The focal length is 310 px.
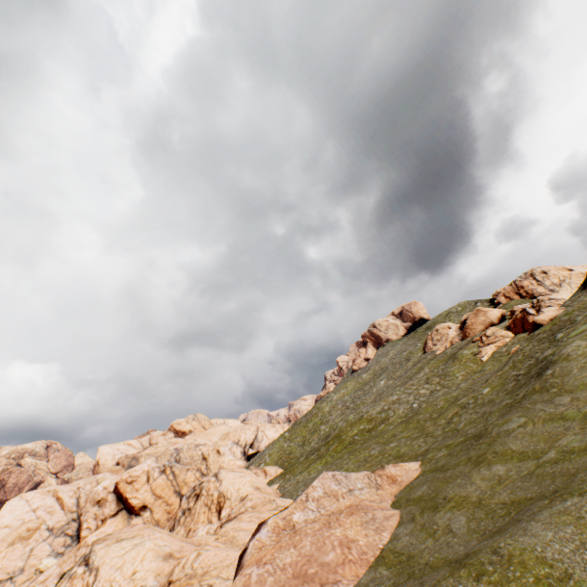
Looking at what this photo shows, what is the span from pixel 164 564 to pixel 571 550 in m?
22.9

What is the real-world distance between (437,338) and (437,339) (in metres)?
0.27

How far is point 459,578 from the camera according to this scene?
18.0 feet

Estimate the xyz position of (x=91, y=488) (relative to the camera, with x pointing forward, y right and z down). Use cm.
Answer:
(6969, -4624, 4506)

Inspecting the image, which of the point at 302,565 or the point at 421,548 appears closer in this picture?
the point at 421,548

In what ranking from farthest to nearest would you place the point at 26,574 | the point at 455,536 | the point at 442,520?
the point at 26,574 > the point at 442,520 > the point at 455,536

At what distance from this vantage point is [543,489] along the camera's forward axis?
857 cm

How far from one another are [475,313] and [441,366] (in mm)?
17502

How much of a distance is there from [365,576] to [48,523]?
88.0 metres

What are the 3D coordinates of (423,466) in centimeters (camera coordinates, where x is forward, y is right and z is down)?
(1873, 800, 1069)

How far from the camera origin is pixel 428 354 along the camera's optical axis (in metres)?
75.3

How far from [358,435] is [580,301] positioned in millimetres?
32217

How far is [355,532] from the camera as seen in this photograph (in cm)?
1150

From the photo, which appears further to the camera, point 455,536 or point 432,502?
point 432,502

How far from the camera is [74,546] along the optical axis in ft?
207

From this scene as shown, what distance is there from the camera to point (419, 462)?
65.6ft

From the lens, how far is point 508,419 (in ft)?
51.4

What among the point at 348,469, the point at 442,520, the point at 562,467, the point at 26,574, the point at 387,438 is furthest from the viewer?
the point at 26,574

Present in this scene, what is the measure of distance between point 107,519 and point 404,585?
77.3m

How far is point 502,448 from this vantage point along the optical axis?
1276cm

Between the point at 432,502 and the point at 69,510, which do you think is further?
the point at 69,510

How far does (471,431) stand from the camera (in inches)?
754

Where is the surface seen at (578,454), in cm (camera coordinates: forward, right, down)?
(942, 879, 501)
